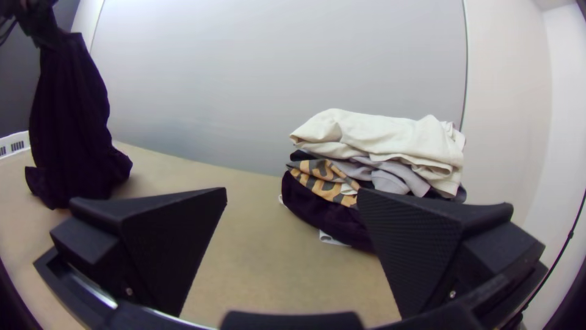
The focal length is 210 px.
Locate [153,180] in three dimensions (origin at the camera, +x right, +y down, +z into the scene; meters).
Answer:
(-0.331, 0.096, 0.410)

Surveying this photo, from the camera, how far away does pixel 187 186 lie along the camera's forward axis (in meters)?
0.42

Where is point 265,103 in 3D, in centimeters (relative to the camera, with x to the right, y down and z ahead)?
(-9.0, -11.8, 67.1)

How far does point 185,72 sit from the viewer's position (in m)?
0.67

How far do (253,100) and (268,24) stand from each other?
266 millimetres

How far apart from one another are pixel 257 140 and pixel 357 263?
1.692 ft

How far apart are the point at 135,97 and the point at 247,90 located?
54.0cm

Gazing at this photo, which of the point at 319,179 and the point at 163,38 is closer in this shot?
the point at 319,179

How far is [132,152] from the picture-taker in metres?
0.55

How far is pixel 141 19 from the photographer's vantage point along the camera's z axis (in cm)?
64.4

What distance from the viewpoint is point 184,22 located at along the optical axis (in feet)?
2.09

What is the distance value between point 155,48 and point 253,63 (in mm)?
448

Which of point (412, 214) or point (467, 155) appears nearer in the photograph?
point (412, 214)

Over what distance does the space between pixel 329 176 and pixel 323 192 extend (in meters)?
0.03

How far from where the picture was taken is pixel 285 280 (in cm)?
22.0

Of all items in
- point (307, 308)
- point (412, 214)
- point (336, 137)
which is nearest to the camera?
point (412, 214)

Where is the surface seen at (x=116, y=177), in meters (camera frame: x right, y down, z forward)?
(-0.394, 0.083, 0.336)

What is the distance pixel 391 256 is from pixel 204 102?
73.6 cm

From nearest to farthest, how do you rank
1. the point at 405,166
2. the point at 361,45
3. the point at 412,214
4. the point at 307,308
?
the point at 412,214 → the point at 307,308 → the point at 405,166 → the point at 361,45

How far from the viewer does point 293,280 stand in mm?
221

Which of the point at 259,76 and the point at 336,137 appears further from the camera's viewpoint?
the point at 259,76

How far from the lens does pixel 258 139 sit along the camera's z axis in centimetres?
69.2

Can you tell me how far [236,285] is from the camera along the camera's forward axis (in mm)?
197
